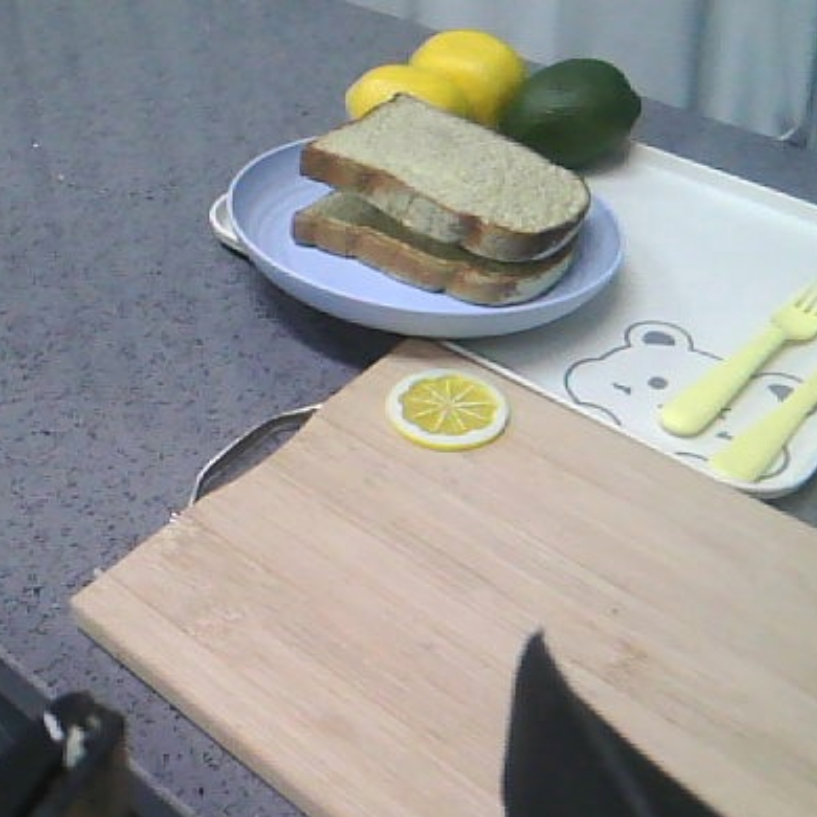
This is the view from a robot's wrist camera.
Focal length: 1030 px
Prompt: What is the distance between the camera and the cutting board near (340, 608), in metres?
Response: Approx. 0.416 metres

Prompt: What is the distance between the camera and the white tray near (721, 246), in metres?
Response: Approx. 0.627 metres

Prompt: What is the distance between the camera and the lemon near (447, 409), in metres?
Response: Approx. 0.496 metres

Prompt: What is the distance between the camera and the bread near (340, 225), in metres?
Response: Approx. 0.577 metres

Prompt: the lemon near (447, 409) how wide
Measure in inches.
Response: Approx. 2.3 inches

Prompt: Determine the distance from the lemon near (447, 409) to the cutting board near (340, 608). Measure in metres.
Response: Approx. 0.130 metres

